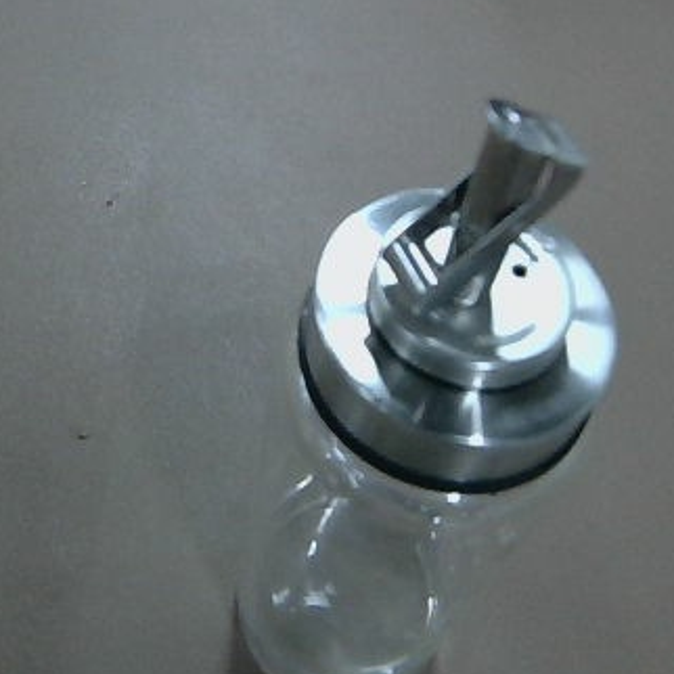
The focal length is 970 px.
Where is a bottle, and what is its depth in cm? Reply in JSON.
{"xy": [455, 344], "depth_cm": 14.5}
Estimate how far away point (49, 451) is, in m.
0.309
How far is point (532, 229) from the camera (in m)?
0.162
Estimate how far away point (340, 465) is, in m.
0.163
